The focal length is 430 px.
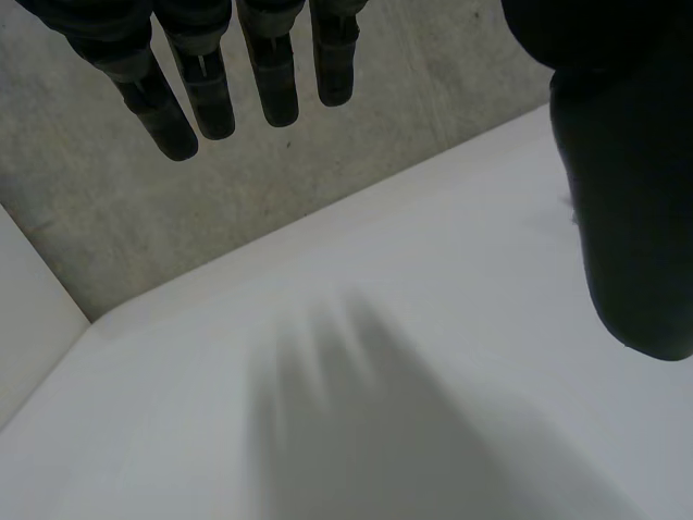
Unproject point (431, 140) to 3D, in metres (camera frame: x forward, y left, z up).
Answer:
(0.618, -0.123, 0.172)

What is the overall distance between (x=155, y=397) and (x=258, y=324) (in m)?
0.097

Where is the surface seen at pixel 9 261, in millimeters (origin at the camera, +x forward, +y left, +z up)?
(494, 393, -2)

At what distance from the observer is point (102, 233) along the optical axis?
1.875ft

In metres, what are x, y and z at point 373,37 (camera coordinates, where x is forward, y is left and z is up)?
(0.562, -0.036, 0.293)

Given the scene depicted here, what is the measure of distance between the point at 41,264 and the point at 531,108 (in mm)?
712

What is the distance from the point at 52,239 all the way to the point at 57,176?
0.278ft

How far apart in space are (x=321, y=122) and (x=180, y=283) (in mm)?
288

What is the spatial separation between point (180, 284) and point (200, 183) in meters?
0.138

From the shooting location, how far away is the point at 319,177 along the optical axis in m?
0.603

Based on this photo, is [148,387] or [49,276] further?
[49,276]

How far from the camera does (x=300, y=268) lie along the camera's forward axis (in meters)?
0.445

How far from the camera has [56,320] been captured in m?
0.521

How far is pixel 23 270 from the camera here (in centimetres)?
51.0

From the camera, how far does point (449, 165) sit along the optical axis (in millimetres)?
558

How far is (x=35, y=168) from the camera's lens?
0.533 metres

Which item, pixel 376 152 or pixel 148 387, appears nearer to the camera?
pixel 148 387

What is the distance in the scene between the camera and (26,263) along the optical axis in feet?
1.706

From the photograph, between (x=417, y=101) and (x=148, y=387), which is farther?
(x=417, y=101)

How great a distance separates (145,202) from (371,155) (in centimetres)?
31.6

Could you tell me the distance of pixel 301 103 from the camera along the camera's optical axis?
0.570m
